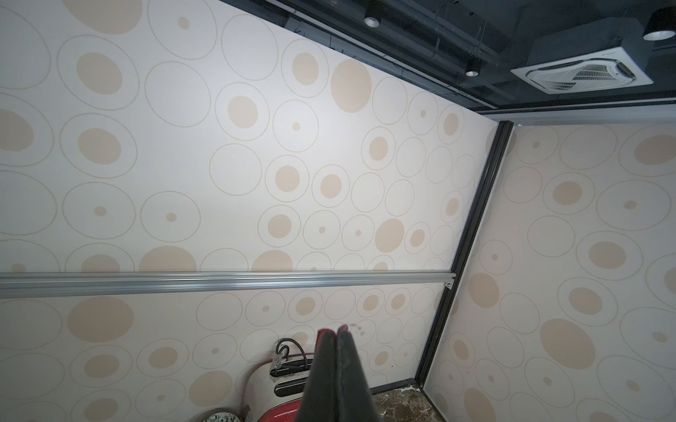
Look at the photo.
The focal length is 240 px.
Work out how far the spot at pixel x=106, y=140 is from the camera's viewpoint. (Unit: cm) Format: JSON
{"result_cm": 41.9}
Checking: how far is the spot at pixel x=200, y=262 from my camera right now (cm)? Format: JSON
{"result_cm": 53.8}
Which has the larger depth value, the spot at pixel x=516, y=371 or the spot at pixel x=58, y=305? Format: JSON
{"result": "spot at pixel x=516, y=371"}
I need to know which is nearer the camera, the spot at pixel x=142, y=232 or the spot at pixel x=460, y=116. Format: JSON
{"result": "spot at pixel x=142, y=232"}
distance from camera to the spot at pixel x=363, y=206 (cm)? Format: JSON
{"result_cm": 65.8}
Checking: how far is the spot at pixel x=516, y=371 from the spot at pixel x=106, y=140 (cm)? Format: JSON
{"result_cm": 111.0}
